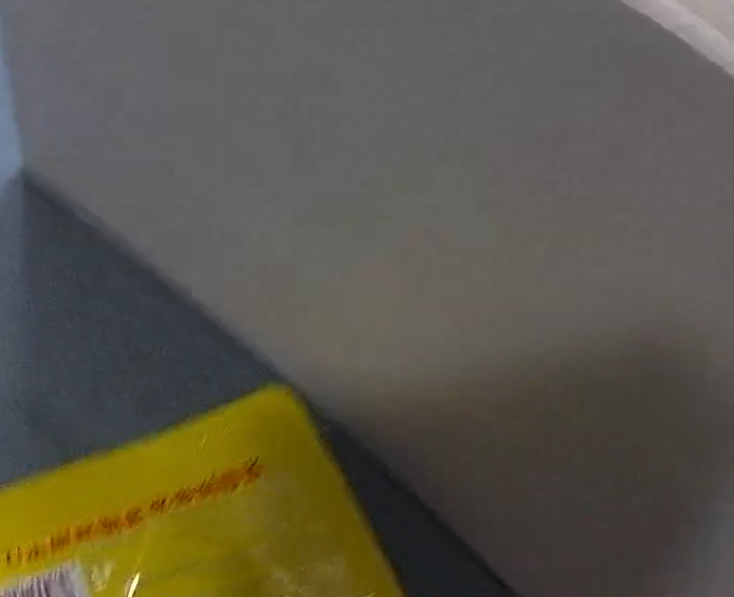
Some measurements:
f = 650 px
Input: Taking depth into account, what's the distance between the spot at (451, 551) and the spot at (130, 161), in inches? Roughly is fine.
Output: 5 inches
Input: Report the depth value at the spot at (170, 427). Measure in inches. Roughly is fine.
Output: 6 inches
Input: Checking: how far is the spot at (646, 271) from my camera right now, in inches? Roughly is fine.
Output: 3 inches
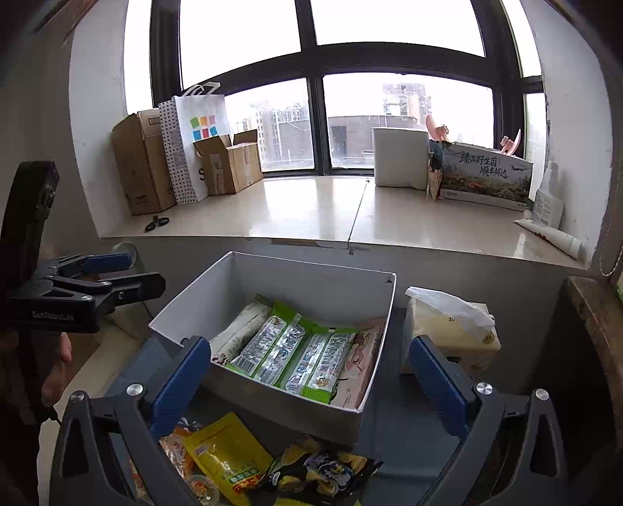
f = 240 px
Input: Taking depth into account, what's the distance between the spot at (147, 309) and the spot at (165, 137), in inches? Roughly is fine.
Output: 26 inches
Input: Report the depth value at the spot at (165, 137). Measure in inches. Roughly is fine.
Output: 25 inches
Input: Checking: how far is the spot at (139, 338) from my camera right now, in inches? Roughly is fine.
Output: 30 inches
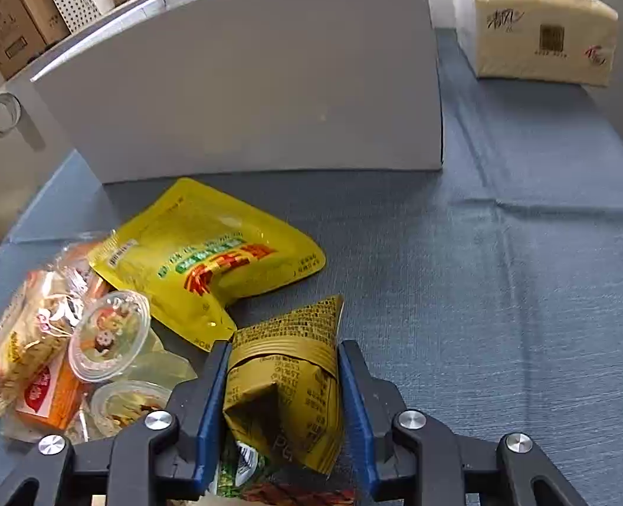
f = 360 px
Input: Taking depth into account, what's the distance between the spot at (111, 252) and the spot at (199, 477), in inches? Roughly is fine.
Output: 7 inches
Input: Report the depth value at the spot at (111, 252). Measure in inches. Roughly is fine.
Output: 8 inches
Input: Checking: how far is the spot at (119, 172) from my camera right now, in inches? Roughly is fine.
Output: 11 inches
